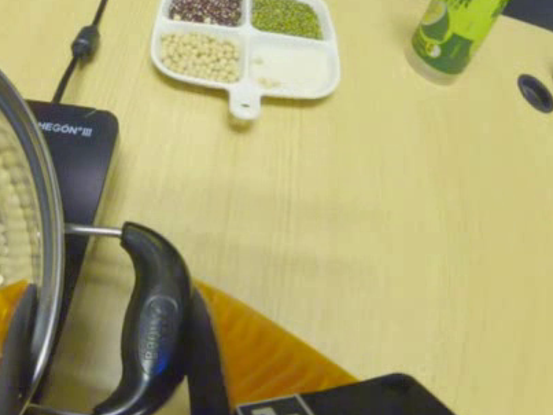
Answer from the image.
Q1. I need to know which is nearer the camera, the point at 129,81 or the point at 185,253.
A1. the point at 185,253

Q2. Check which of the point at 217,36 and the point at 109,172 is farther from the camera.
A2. the point at 217,36

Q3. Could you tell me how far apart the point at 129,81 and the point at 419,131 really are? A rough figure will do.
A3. roughly 0.25 metres

